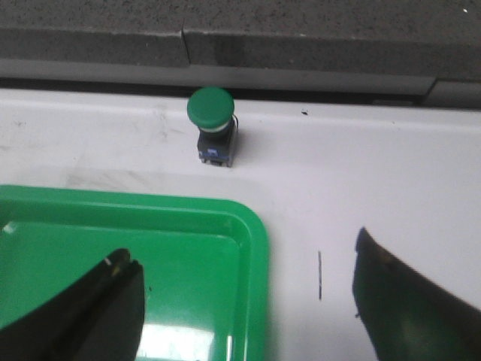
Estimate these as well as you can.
The Euclidean distance from the gripper fingertips to the green button is 20.1 cm.
Measured left/right from the fingertips, the green tray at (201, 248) sits 3.7 cm left.
Moving straight along its axis, the tool tip reaches the level of the green tray after 17.8 cm.
